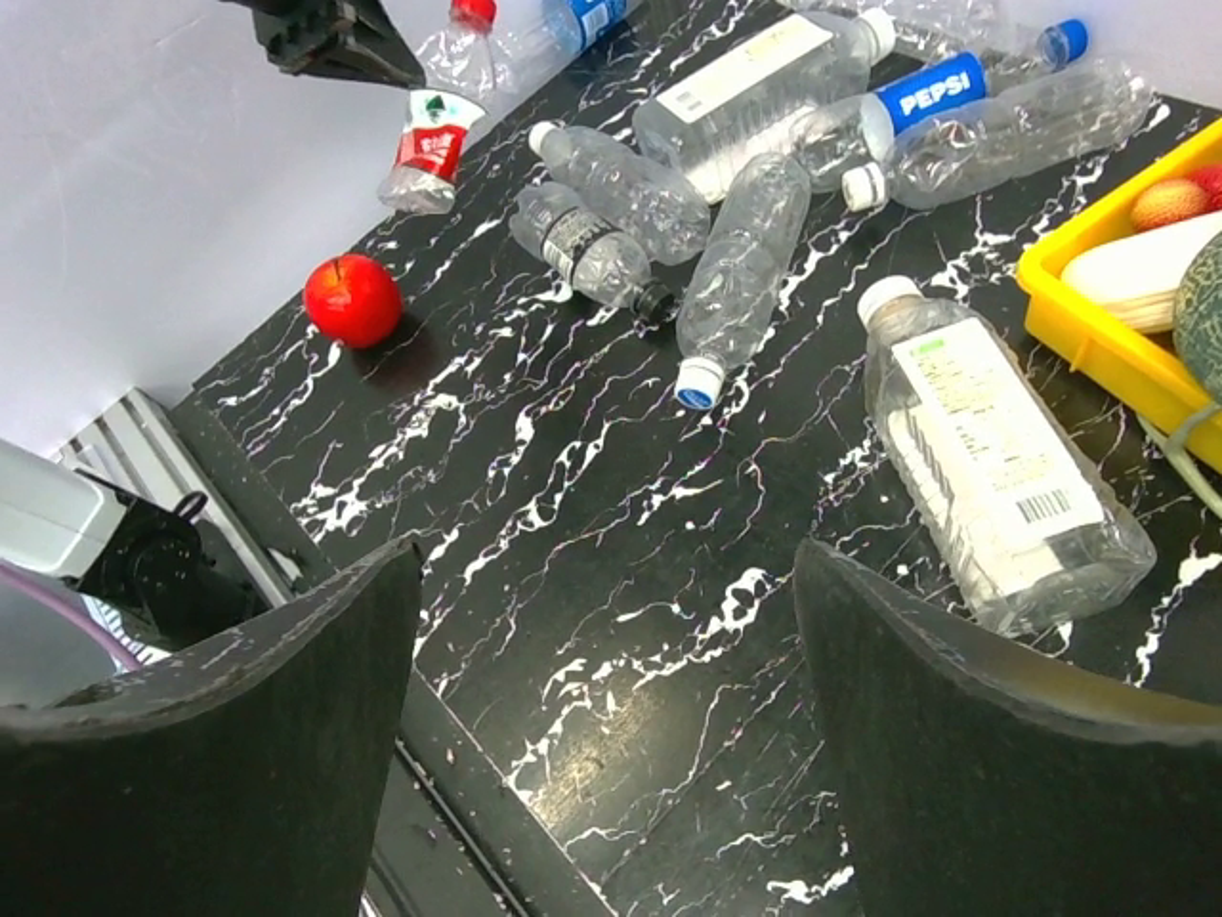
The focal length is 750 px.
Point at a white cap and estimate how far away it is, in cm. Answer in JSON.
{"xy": [697, 390], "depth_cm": 50.5}
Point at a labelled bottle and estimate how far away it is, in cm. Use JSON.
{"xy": [1037, 539], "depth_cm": 36.1}
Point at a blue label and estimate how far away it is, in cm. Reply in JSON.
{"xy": [948, 85], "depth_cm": 55.7}
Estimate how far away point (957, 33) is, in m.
0.63
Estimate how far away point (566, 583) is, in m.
0.51
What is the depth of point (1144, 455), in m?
0.45
